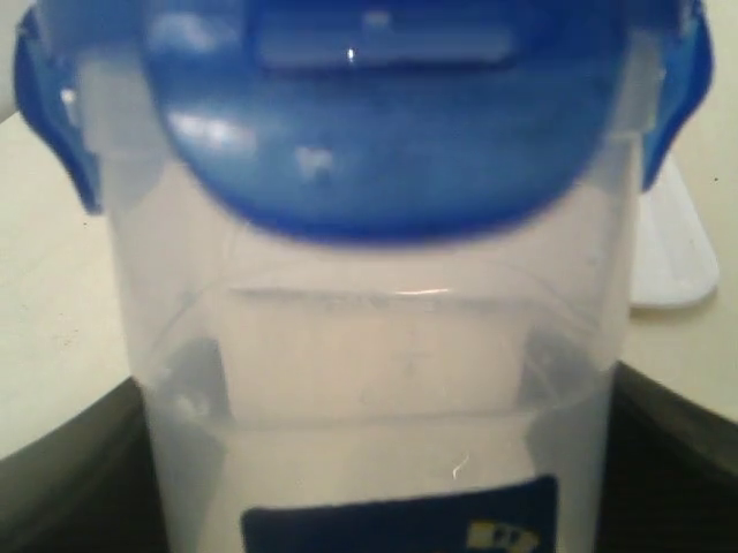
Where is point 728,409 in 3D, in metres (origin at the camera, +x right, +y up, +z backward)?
(0.139, -0.061, -0.220)

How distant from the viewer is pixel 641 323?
255 mm

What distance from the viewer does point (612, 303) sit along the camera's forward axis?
0.263m

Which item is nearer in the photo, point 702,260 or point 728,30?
point 702,260

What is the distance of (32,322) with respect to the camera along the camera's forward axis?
0.934ft

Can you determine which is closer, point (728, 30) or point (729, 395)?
point (729, 395)

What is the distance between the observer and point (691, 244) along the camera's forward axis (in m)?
0.284

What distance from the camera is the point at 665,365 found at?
0.779ft

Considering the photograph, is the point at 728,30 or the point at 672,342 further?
the point at 728,30

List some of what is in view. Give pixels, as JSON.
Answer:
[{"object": "clear container", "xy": [392, 380]}]

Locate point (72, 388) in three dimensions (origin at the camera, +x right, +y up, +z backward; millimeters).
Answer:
(-130, -61, -253)

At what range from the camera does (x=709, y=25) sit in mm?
464

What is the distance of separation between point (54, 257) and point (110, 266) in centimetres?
3.6

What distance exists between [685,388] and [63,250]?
31.8cm

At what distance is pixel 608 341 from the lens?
0.249 metres

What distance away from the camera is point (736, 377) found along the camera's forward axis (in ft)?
0.755

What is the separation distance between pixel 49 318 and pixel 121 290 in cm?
3.6
